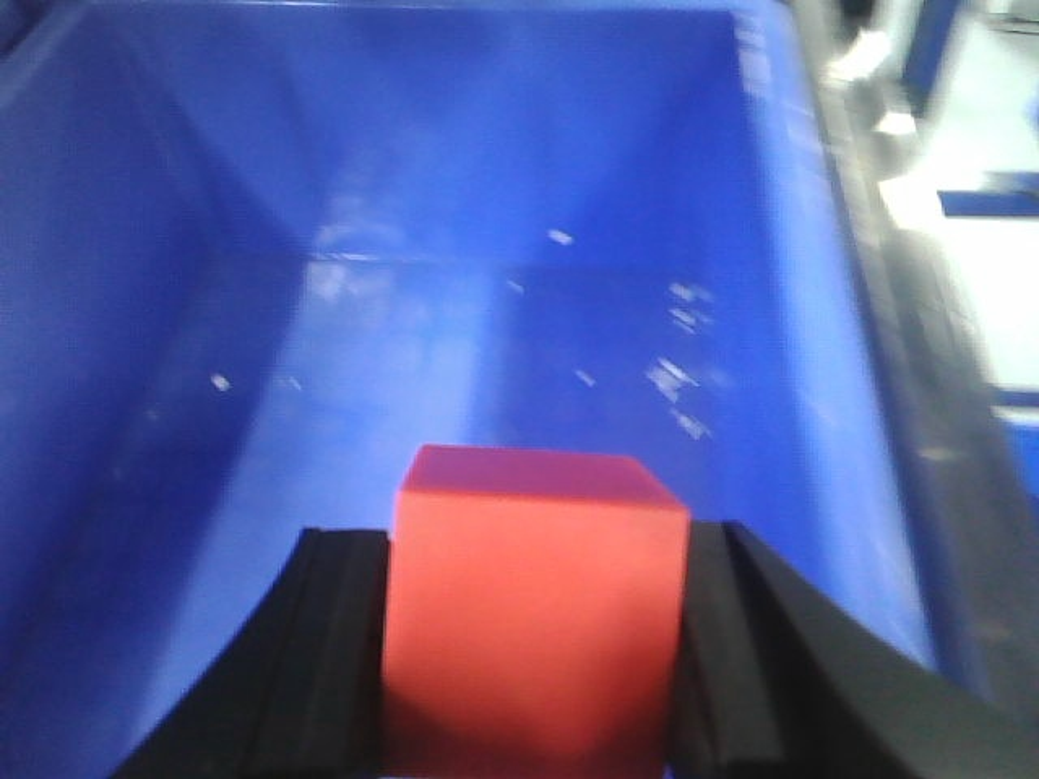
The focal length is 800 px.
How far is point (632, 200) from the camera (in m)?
0.465
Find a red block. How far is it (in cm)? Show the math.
Pixel: (539, 560)
Opposite edges: (387, 607), (677, 626)
Apparent size = √((677 − 387)² + (626 − 607)²) = 291 px
Real size ≈ 3.4 cm
Depth = focal length × real size / apparent size = 800 × 3.4 / 291 = 9.3 cm
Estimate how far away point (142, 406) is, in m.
0.443
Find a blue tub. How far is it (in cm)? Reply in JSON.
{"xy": [319, 239], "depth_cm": 50.4}
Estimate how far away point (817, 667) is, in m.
0.076
